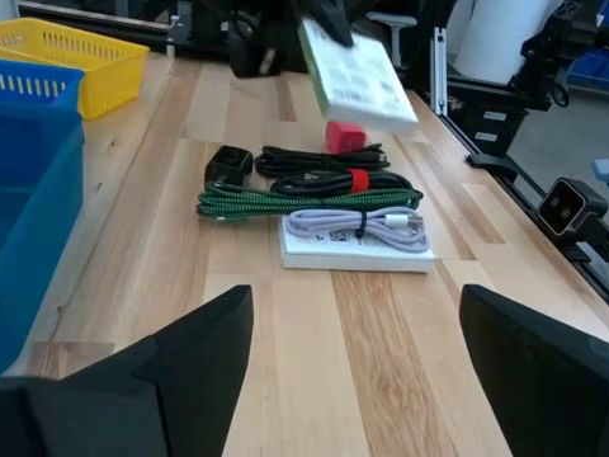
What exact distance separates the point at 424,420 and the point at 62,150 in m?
0.279

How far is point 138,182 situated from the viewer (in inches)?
14.97

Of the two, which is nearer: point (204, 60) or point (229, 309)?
point (229, 309)

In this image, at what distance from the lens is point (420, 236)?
13.37 inches

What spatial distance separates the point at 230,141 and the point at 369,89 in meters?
0.186

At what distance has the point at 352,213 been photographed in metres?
0.335

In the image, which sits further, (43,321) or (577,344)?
(43,321)

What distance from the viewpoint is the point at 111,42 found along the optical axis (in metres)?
0.513

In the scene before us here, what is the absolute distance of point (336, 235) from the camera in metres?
0.338

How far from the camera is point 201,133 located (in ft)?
1.579

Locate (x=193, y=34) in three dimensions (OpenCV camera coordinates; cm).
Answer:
(-18.7, -32.8, 70.6)

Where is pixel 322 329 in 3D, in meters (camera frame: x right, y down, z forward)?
(0.013, 0.069, 0.280)

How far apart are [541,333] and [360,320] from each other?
22.3cm

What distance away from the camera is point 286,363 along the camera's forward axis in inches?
9.95

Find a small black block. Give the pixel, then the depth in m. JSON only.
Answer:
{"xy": [226, 166], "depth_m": 0.362}

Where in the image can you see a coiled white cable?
(357, 224)

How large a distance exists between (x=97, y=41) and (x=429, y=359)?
1.725ft

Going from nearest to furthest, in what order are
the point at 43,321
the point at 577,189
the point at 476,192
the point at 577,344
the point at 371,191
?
1. the point at 577,344
2. the point at 43,321
3. the point at 371,191
4. the point at 577,189
5. the point at 476,192

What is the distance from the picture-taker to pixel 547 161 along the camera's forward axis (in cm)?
260.6
